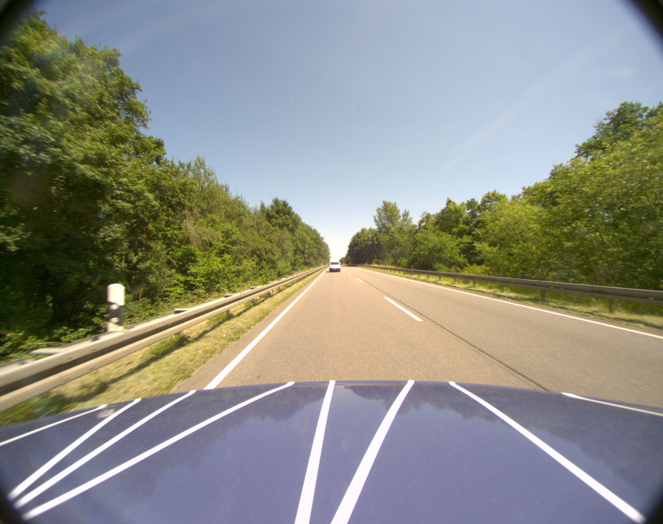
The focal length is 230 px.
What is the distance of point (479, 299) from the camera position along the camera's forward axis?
375 inches

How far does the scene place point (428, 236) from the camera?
90.7ft

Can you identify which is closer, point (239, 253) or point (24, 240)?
point (24, 240)

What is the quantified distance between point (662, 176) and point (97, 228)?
17.0m

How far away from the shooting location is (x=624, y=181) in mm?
7882

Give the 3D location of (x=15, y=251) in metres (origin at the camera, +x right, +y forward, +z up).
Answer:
(-6.45, 4.74, 0.26)

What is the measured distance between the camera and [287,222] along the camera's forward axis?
33109 mm

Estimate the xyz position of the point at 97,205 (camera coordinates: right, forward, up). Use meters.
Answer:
(-5.69, 5.62, 1.43)

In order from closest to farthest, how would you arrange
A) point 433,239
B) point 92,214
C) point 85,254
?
point 92,214 < point 85,254 < point 433,239

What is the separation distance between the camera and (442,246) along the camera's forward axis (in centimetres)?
2610

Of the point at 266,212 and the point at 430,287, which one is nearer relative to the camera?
the point at 430,287

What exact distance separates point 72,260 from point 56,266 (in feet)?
2.27

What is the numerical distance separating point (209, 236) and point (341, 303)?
899 cm

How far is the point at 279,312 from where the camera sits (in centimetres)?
795

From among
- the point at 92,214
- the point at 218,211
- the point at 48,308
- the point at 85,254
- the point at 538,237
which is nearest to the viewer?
the point at 92,214

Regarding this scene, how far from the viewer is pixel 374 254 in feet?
248

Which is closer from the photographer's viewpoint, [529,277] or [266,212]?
[529,277]

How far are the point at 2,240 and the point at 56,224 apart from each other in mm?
884

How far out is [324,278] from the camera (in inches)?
915

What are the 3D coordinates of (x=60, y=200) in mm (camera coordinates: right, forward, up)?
(-5718, 4882, 1341)

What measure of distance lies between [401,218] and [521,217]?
64879 millimetres

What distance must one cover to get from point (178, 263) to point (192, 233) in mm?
3310

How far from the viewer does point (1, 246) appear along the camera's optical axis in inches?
178
